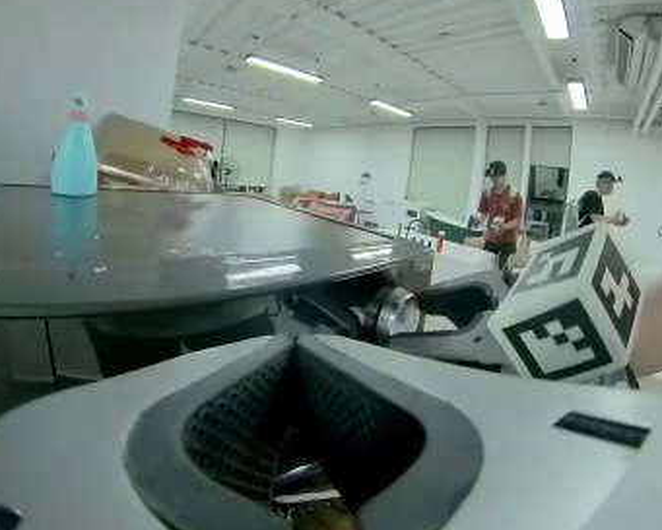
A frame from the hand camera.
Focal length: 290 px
How much more distant than the spot at (532, 266) is the blue bottle at (76, 152)? [m] Tell me briefly.
Around 0.17 meters deeper.
How much more distant than the spot at (230, 94) is the spot at (274, 173)? [m] Tell me briefly.
Around 1.09 meters deeper.
How much more distant than the spot at (167, 10) is the spot at (562, 136)? [m] Tell me briefly.
Around 2.82 meters deeper.
How far away does the spot at (503, 152) sit from the point where this was shot? [m] Answer in a sentence.
That's 4.25 meters.
Checking: how far is the spot at (400, 198) from my camera right now? [m] Tell me briefly.
Close to 4.83 meters.
